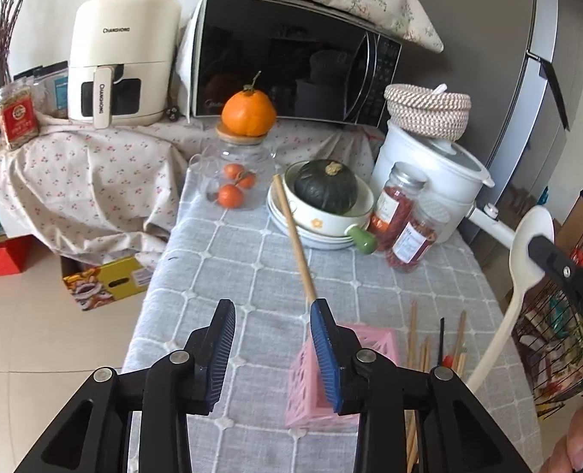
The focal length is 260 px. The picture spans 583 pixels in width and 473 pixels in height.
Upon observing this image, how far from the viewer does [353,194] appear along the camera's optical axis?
0.40 metres

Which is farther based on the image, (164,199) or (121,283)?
(121,283)

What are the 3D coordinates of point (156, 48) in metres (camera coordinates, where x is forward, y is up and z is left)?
(0.363, 0.369, 0.253)

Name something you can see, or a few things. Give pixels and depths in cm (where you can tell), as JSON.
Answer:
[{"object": "white pot", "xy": [431, 178], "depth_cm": 39.4}, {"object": "dark green squash", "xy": [326, 187], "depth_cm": 37.2}, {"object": "spoon", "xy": [525, 251]}, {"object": "air fryer", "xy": [123, 63], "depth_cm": 33.1}, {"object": "pink slotted utensil holder", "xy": [311, 383], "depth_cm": 15.9}, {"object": "grey checked tablecloth", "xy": [239, 268], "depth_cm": 34.8}]

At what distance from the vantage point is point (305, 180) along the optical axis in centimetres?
38.2

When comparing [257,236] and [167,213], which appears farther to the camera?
[167,213]

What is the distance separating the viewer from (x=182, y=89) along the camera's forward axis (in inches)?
17.80

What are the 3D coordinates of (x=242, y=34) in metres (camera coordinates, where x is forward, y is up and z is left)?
(0.356, 0.358, 0.080)

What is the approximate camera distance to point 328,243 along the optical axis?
38.4cm

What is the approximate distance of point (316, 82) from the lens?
0.49 m

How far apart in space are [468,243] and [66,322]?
43.36 inches

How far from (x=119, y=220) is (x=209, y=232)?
27.2 cm

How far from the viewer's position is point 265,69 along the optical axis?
0.43 m

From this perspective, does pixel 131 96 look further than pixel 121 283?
No

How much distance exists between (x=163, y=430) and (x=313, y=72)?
0.58 m

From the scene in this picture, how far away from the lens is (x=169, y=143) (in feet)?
1.48

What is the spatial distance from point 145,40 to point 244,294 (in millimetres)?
490

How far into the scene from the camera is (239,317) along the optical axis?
29.3 centimetres
